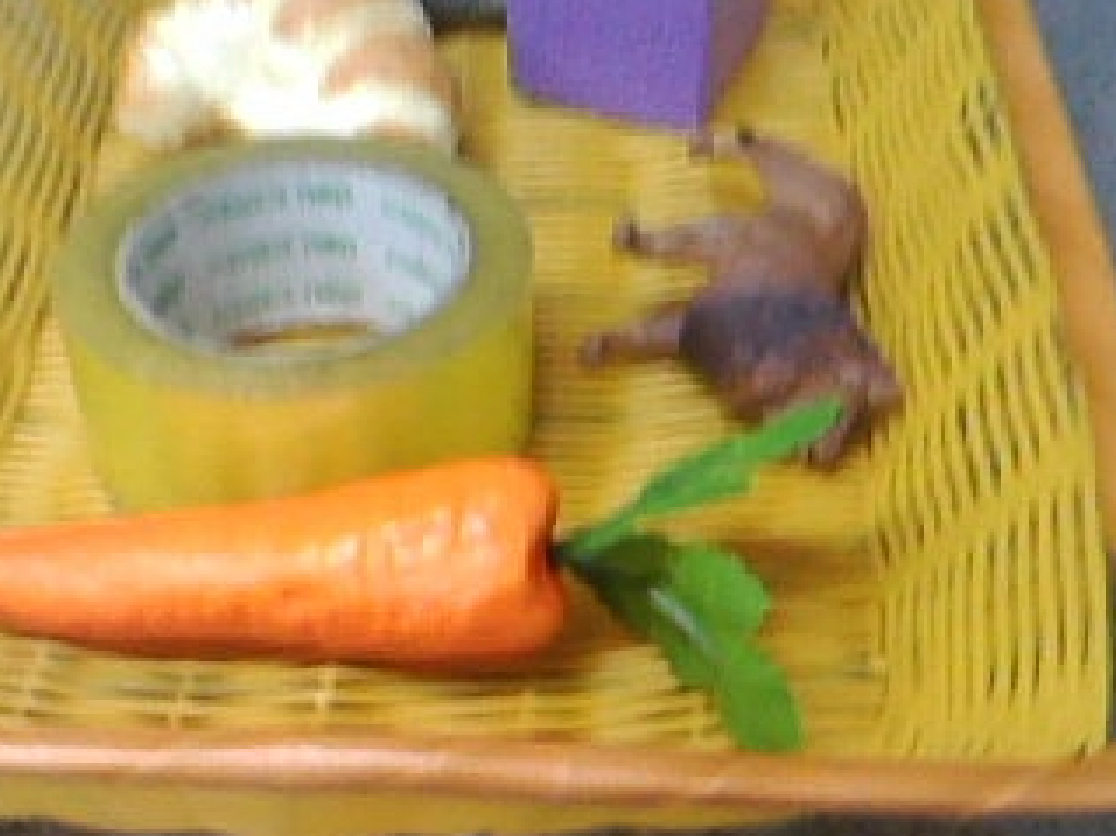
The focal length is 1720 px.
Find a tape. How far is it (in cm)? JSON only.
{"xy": [288, 313], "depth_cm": 44.5}
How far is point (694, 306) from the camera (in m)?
0.417
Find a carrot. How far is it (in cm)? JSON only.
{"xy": [418, 564], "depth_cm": 34.0}
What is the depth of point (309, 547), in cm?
34.5
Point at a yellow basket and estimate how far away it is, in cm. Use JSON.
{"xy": [988, 634], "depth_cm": 33.6}
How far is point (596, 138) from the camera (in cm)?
50.4
